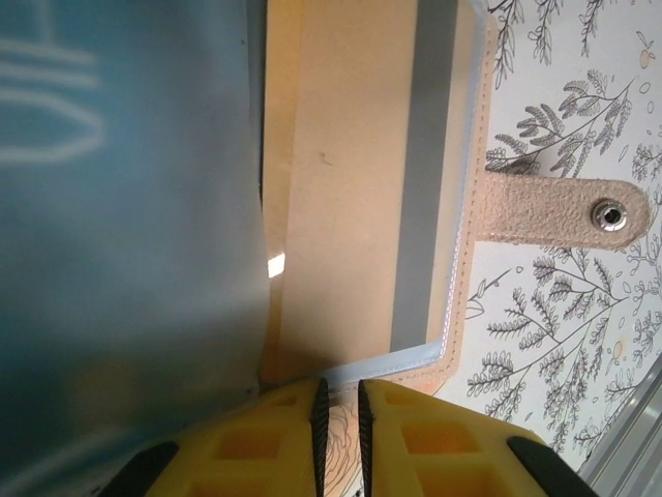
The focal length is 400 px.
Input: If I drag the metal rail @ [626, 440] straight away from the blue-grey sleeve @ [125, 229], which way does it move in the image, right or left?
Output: right
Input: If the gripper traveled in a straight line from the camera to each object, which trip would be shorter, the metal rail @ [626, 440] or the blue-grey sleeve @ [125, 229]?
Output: the blue-grey sleeve
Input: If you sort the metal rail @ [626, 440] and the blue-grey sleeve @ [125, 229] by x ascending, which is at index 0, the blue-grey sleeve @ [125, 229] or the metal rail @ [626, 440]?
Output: the blue-grey sleeve
